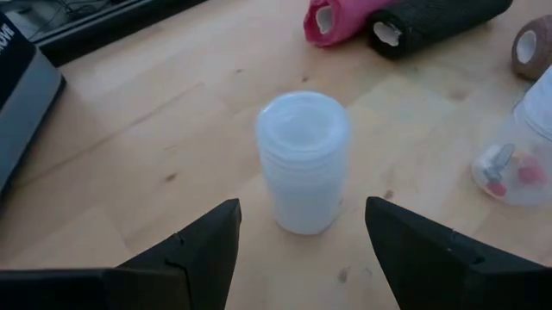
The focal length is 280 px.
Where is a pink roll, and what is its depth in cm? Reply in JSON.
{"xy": [336, 16], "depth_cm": 19.2}
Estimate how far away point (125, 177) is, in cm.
16.1
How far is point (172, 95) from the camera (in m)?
0.202
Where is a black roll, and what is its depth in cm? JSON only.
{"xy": [415, 22], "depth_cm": 18.9}
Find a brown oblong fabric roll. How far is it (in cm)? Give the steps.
Location: (531, 48)
Opposite edges: (531, 21), (531, 79)
Apparent size = 79 − 21 = 58 px
True size ≈ 3.6 cm
Distance = focal length × true size ÷ apparent size = 280 × 3.6 ÷ 58 = 17.4 cm
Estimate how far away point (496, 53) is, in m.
0.209
